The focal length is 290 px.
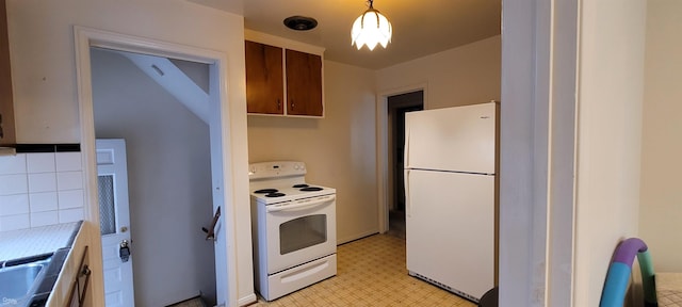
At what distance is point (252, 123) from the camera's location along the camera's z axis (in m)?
2.81

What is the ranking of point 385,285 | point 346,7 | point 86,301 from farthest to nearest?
1. point 385,285
2. point 346,7
3. point 86,301

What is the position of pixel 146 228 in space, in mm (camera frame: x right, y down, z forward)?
(-1887, 729, 2770)

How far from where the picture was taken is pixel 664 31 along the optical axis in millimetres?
1065

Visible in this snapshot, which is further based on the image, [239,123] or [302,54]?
[302,54]

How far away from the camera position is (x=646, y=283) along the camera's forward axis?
0.99 metres

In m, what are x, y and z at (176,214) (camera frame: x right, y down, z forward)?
(-1.68, 0.63, 2.92)

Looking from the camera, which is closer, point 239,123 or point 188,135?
point 239,123

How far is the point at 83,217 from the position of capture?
5.33 feet

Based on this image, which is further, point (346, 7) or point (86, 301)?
point (346, 7)

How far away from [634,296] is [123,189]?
11.0 ft

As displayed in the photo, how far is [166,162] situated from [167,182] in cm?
20

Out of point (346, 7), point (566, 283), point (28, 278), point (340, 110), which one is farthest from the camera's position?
point (340, 110)

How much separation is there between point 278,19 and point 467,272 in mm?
2484

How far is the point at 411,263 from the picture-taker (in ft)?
8.74

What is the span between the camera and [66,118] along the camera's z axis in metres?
1.58

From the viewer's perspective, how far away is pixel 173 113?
2873 millimetres

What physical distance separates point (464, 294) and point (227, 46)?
105 inches

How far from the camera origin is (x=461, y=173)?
7.25 ft

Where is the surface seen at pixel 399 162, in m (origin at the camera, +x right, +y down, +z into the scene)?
(1.11, 0.17, 5.45)

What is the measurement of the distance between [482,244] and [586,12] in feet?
6.68

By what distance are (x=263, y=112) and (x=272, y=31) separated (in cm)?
71

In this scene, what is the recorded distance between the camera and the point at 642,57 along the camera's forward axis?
104 centimetres
